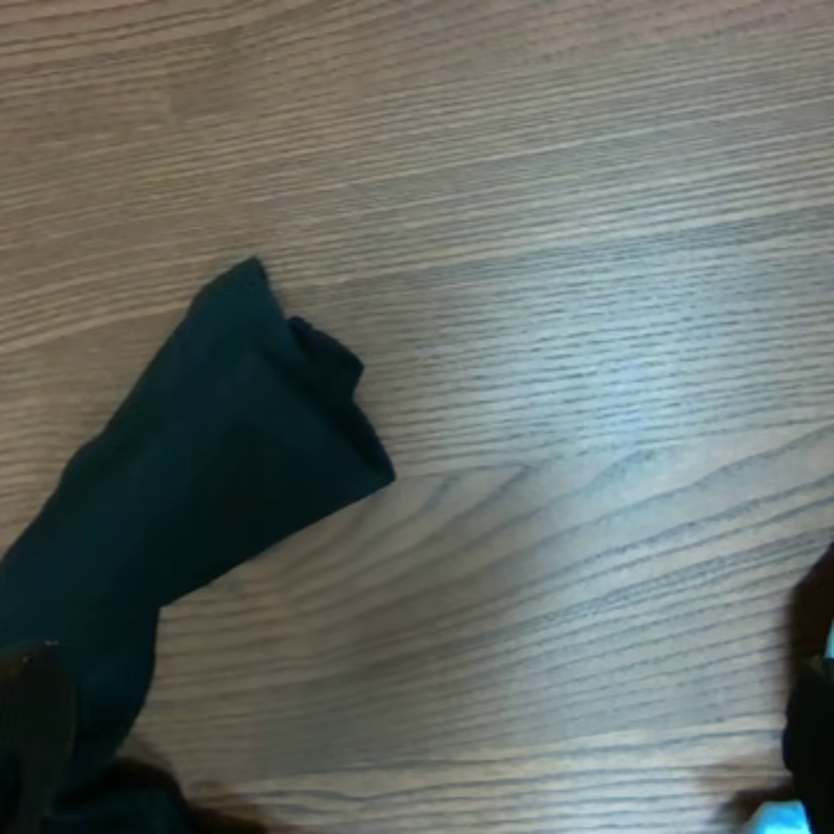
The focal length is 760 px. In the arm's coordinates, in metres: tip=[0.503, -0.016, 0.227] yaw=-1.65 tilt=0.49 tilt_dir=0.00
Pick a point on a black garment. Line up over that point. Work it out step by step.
Black garment: at (232, 452)
Where the gripper would land: (453, 516)
Error right in the image ~ -0.082 m
Error up in the image ~ 0.027 m
Image right, in the arm's axes = (cos(yaw), sin(yaw)) = (cos(-1.65), sin(-1.65)) = (-0.079, -0.997)
Image up, in the arm's axes = (-sin(yaw), cos(yaw)) = (0.997, -0.079)
Move = error right * image right + error up * image up = -0.082 * (-0.079, -0.997) + 0.027 * (0.997, -0.079) = (0.033, 0.080) m
Target = tip + move = (0.503, -0.016) + (0.033, 0.080) = (0.536, 0.064) m
Length of the move = sqrt(0.033**2 + 0.080**2) = 0.087 m
Lined up before moving (within 0.02 m)? 0.087 >= 0.02, so no
